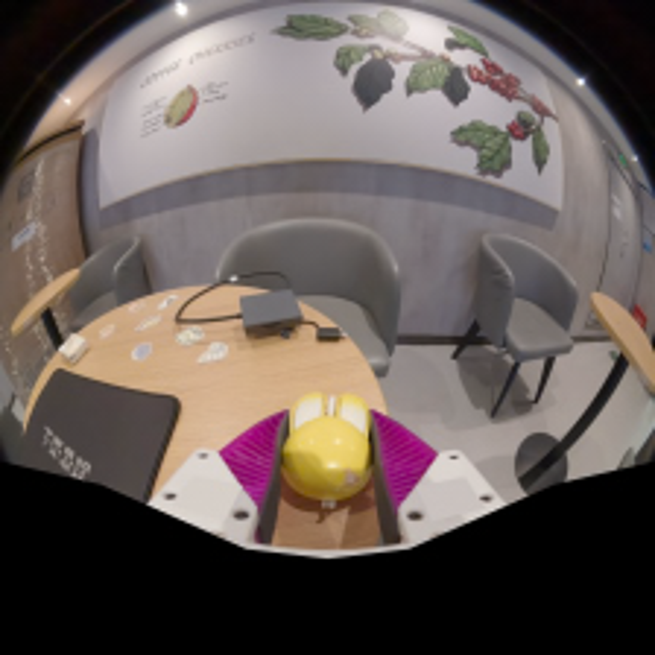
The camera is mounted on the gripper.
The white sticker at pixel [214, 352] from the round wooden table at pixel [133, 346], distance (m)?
0.144
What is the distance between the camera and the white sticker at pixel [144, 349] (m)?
0.282
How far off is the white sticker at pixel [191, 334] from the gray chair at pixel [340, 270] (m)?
0.822
